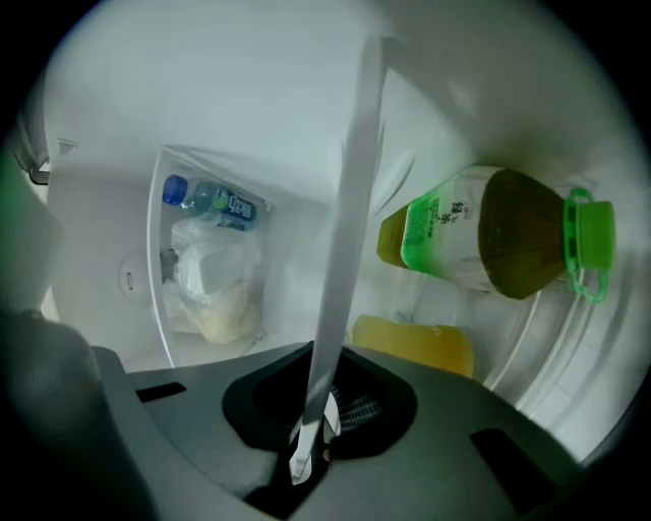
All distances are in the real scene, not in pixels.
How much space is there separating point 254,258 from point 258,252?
21mm

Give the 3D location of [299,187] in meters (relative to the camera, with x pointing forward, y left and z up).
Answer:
(0.251, 0.045, 0.128)

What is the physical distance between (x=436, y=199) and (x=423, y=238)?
0.03 metres

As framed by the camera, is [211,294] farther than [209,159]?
Yes

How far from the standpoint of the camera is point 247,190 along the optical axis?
26.3 centimetres

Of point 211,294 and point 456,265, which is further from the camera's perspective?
point 211,294

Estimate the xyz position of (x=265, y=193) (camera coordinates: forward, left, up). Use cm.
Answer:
(29.1, 12.3, 13.9)

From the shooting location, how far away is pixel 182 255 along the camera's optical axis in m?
0.18

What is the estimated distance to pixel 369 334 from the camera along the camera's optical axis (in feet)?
0.51

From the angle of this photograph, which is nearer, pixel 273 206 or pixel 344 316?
pixel 344 316

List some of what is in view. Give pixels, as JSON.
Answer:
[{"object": "green tea bottle", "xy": [488, 234]}]

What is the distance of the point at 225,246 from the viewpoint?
9.69 inches

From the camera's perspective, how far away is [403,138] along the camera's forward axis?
0.291 feet

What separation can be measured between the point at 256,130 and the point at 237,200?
182mm

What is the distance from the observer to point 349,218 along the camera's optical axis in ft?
0.20

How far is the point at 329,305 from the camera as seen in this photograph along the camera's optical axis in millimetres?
65

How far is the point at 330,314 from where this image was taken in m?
0.07

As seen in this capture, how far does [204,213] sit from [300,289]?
27.5cm
